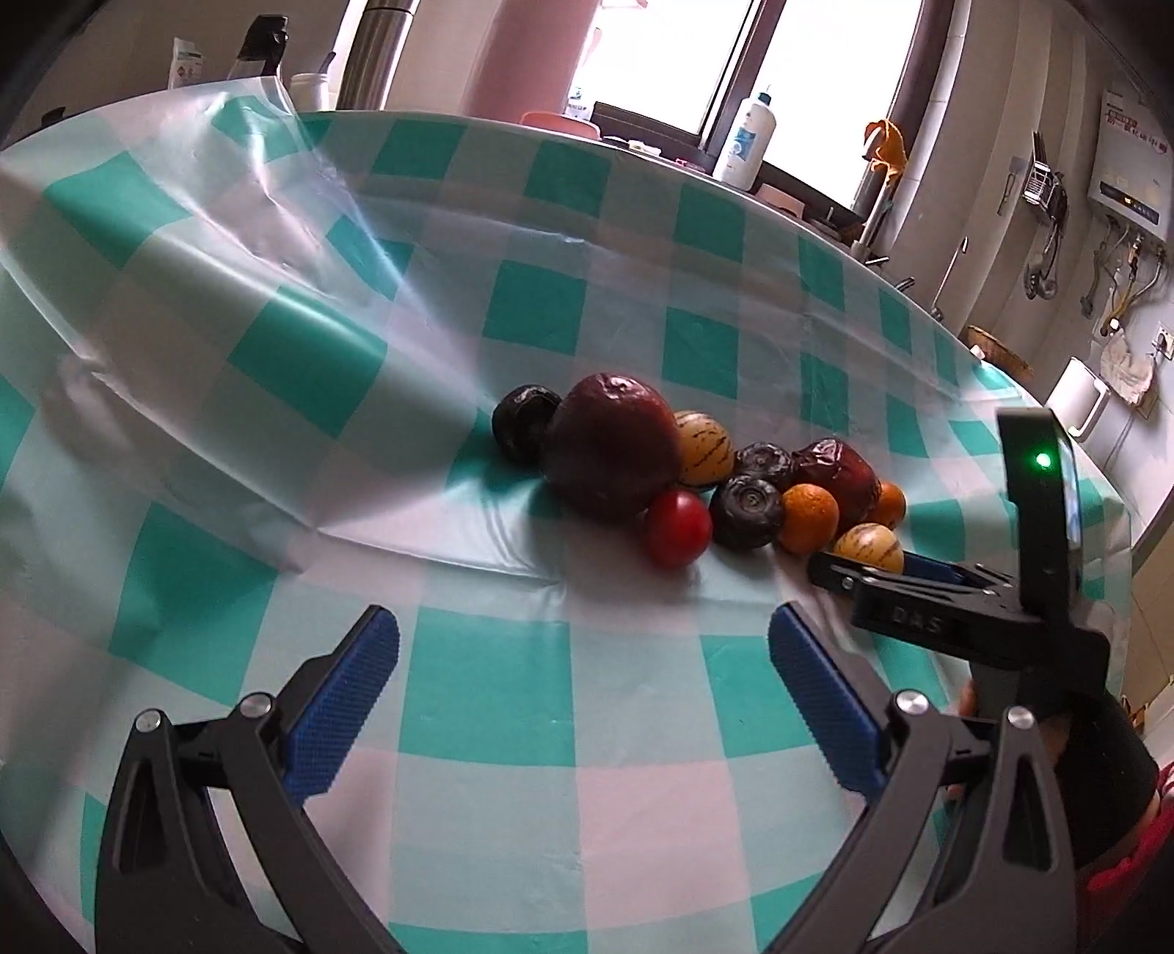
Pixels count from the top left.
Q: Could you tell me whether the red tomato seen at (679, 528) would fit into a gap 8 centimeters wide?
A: yes
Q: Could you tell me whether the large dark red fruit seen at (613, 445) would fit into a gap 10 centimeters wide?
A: yes
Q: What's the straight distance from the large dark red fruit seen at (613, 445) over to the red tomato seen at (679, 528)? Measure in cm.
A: 4.7 centimeters
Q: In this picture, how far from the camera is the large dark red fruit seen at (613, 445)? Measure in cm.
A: 18.4 centimeters
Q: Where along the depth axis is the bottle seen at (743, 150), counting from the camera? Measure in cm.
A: 73.0 centimeters
